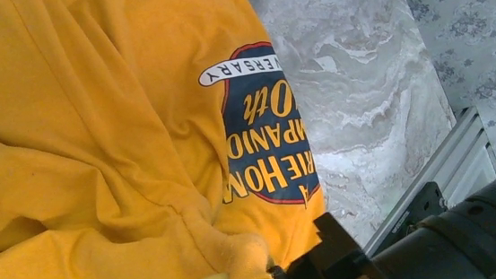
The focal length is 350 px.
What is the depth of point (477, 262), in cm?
13.7
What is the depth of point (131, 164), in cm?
23.5
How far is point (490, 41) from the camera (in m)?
0.536
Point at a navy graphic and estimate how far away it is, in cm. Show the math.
Pixel: (271, 161)
Opposite edges: (244, 47), (273, 202)
Span in the image = √((273 − 244)² + (202 − 47)²) = 158 px
Actual span ≈ 14.2 cm
Distance = focal length × actual span ÷ span in the image = 350 × 14.2 ÷ 158 = 31.5 cm
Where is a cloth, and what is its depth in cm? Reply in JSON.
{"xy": [124, 156], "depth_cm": 23.8}
